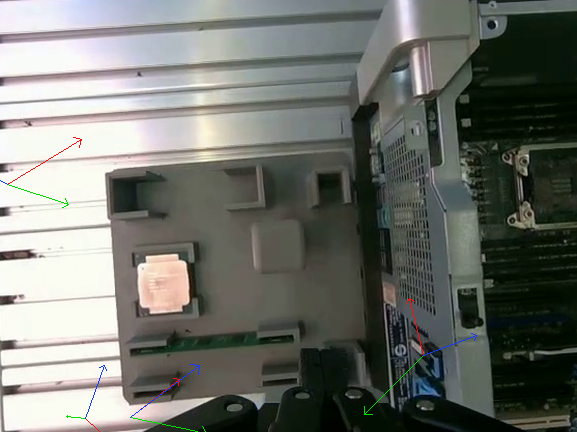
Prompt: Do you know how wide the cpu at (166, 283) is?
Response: approx. 0.043 m

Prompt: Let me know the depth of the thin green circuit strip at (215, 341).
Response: approx. 0.349 m

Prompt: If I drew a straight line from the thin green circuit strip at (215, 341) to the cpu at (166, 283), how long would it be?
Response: approx. 0.065 m

